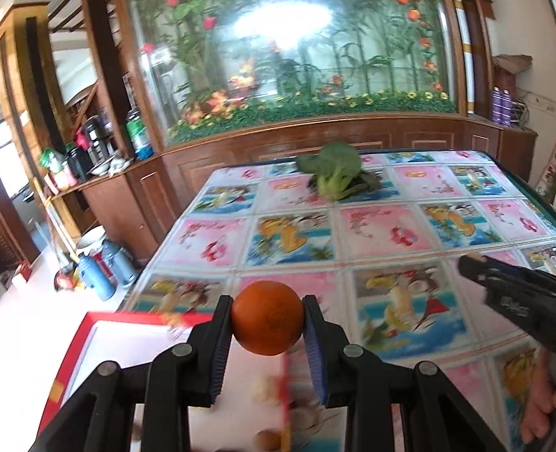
The green leafy vegetable at (336,172) is farther from the camera than the red-rimmed white tray at (79,345) by twenty-one centimetres.
The fruit-print cloth at (413,233) and the green leafy vegetable at (336,172) sit about seventeen centimetres from each other.
Going straight from the surface at (58,159) to the red-rimmed white tray at (79,345) covers one hundred seventy-one centimetres.
As far as I can tell, the fruit-print cloth at (413,233) is thirty-four centimetres from the camera.
The surface at (220,74) appears at a camera distance of one hundred twelve centimetres.
Of the two, the surface at (255,240) and the surface at (58,159), the farther is the surface at (58,159).
The depth gap between the surface at (362,64) and the farther surface at (181,131) is twenty centimetres.
